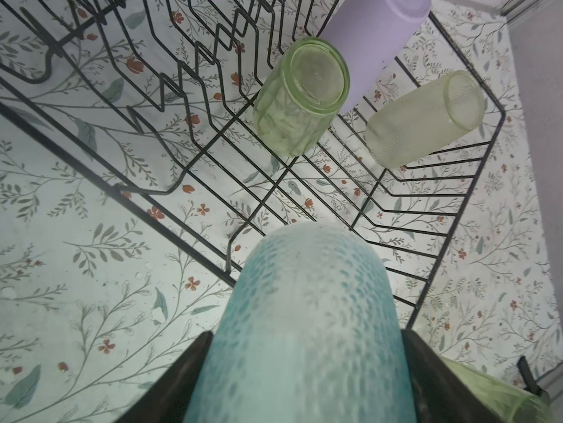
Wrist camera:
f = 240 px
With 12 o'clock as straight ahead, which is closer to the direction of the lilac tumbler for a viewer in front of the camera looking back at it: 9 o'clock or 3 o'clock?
9 o'clock
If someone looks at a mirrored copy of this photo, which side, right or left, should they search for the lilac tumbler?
left
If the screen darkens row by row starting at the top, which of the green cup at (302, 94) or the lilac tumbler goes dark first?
the lilac tumbler
